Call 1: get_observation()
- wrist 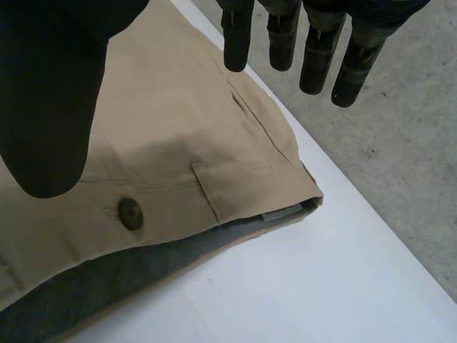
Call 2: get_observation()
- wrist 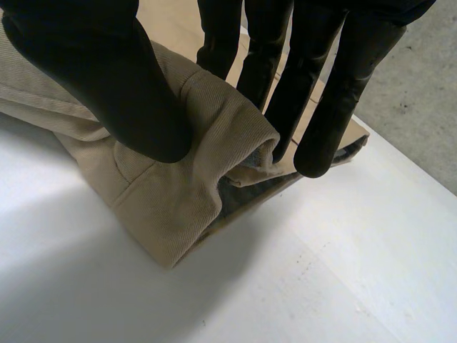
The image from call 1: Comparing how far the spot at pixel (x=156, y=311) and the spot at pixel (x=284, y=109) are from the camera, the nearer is the spot at pixel (x=156, y=311).
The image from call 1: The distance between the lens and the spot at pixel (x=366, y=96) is 23.1 inches.
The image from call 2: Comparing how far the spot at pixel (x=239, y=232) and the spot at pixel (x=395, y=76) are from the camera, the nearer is the spot at pixel (x=239, y=232).
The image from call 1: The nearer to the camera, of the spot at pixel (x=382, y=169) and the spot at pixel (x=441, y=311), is the spot at pixel (x=441, y=311).
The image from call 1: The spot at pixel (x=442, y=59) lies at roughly 20.2 inches from the camera.
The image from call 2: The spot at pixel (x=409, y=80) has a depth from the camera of 23.0 inches.
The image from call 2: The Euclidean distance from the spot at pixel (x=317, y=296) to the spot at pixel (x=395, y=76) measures 23.5 inches.
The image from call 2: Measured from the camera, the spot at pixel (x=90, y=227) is 5.4 inches away.
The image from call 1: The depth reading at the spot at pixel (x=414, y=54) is 21.0 inches.
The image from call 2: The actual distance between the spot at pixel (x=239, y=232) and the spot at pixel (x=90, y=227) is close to 3.3 inches.
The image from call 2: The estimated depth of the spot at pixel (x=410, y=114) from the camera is 23.4 inches.
